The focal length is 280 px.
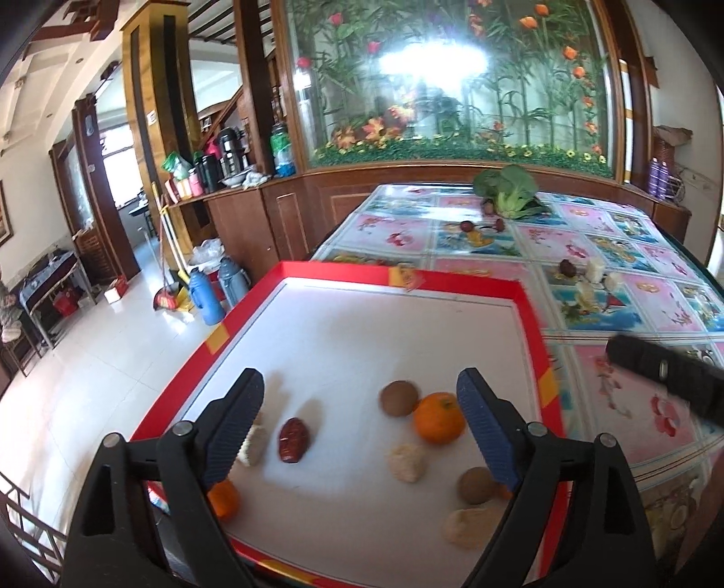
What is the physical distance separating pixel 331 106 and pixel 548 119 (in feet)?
3.75

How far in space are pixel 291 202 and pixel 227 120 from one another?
0.94 meters

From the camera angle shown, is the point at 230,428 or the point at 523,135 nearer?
the point at 230,428

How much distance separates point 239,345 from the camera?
0.24 meters

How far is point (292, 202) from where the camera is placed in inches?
55.94

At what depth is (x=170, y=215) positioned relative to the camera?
62.23 inches

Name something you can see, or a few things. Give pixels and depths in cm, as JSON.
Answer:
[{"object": "leafy green vegetable", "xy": [509, 189], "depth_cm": 42.7}, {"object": "brown round fruit", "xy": [398, 397], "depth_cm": 15.9}, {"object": "red-rimmed white tray", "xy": [344, 270], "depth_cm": 29.3}, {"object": "dark red date", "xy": [293, 439], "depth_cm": 14.4}]

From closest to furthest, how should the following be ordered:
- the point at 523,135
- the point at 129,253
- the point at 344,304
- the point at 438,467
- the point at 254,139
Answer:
the point at 438,467, the point at 344,304, the point at 523,135, the point at 254,139, the point at 129,253

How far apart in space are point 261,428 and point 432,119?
1.44 meters

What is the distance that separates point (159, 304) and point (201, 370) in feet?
7.02

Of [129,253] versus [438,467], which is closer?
[438,467]

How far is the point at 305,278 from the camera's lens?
0.31m

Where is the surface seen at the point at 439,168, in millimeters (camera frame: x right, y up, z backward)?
(378, 611, -1176)

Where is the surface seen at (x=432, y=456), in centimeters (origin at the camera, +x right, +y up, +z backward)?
(4.3, -9.4, -14.2)

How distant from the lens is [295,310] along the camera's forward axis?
0.27 m

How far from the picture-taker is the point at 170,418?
0.16 m

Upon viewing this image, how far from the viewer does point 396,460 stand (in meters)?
0.13

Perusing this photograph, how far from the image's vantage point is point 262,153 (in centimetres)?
133.5
